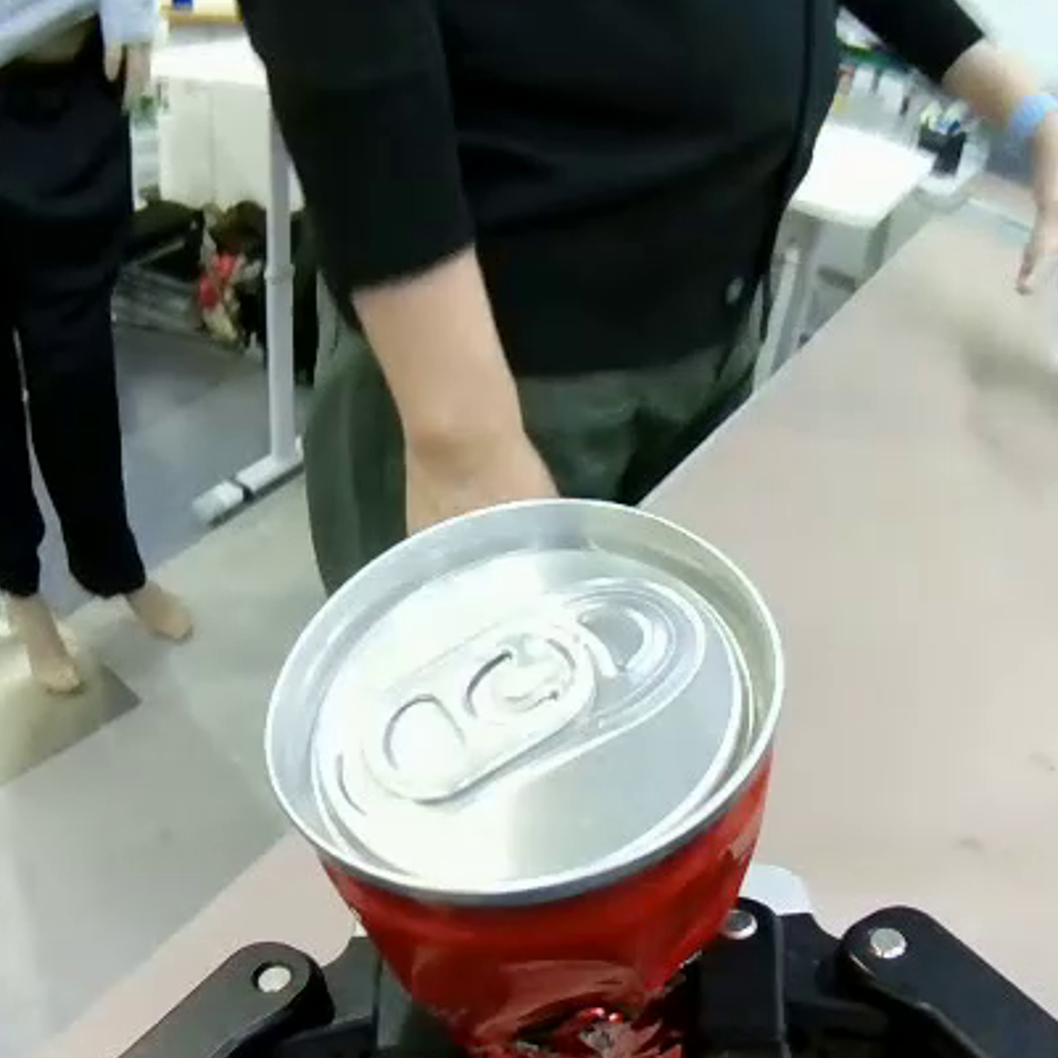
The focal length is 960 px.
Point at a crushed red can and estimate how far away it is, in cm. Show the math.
Position in the image: (521, 729)
Endpoints: (361, 924), (780, 644)
Apparent span = √((780 - 361)² + (924 - 644)²) = 504 px
Real span ≈ 4.8 cm
Distance from the camera = focal length × real span / apparent span = 960 × 4.8 / 504 = 9.1 cm
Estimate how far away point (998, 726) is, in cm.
30.2
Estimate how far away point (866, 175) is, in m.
1.04
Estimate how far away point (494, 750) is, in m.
0.09
